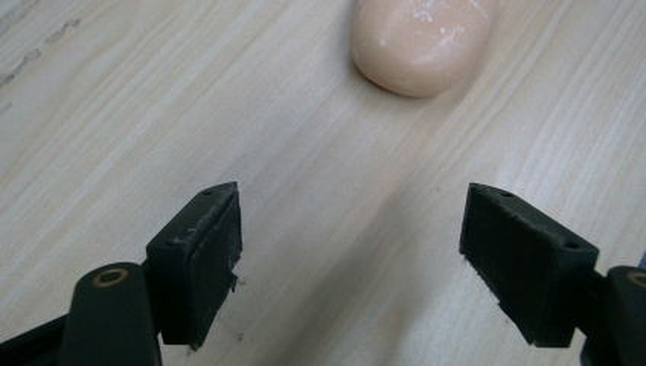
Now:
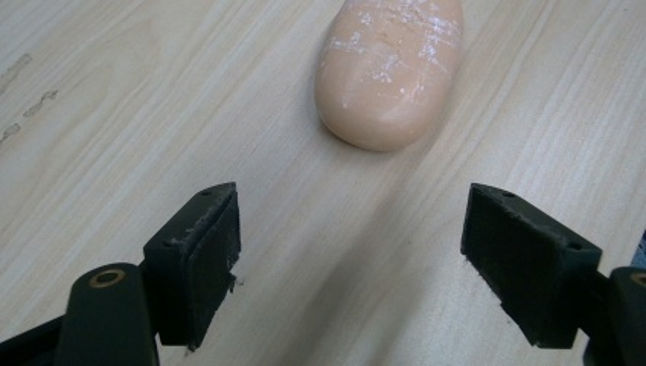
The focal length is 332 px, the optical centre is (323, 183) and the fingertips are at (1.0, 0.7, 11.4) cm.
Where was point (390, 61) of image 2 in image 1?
[431, 0]
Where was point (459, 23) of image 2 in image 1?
out of view
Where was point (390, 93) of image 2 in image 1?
[430, 32]
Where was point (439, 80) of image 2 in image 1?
[479, 24]
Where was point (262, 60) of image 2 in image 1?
[295, 2]
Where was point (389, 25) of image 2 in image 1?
out of view
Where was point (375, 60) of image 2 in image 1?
out of view
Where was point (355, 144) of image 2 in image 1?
[388, 86]
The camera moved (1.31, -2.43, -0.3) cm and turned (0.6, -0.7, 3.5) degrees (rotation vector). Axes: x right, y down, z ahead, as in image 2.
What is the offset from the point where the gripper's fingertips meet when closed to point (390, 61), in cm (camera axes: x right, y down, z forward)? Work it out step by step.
In image 1: (431, 0)
Lens distortion: small
Without the rotation = (431, 0) rotated by (-0.6, 0.7, -3.5) degrees = (424, -3)
Disparity in y = -3 − 61 = -64 px
Pixels from centre = -3 − 183 = -186 px
Depth = (focal length × move down − pixels from centre × move ahead) ÷ disparity = (332 × (-2.43) − (-186) × (-0.3)) ÷ (-64) = (-806.76 − 55.8) ÷ (-64) = -862.56 ÷ (-64) = 13.5 cm
Right of the camera = (x − centre x) × depth ÷ focal length = (390 − 323) × 13.5 ÷ 332 = 2.7 cm
Down from the camera = (y − centre y) × depth ÷ focal length = (61 − 183) × 13.5 ÷ 332 = -5.0 cm
Offset = (right, down, depth) − fingertips = (2.7, -5.0, 13.5) − (1.0, 0.7, 11.4) = (1.7, -5.7, 2.1) cm
Between the fingers? no
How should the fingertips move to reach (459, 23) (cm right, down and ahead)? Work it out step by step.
In image 1: out of view, so can't triangulate
Estimated depth ≈ 14.5 cm
Right of the camera = (x − centre x) × depth ÷ focal length = (459 − 323) × 14.5 ÷ 332 = 5.9 cm
Down from the camera = (y − centre y) × depth ÷ focal length = (23 − 183) × 14.5 ÷ 332 = -7.0 cm
Offset = (right, down, depth) − fingertips = (5.9, -7.0, 14.5) − (1.0, 0.7, 11.4) = (4.9, -7.7, 3.1) cm
Between the fingers? no
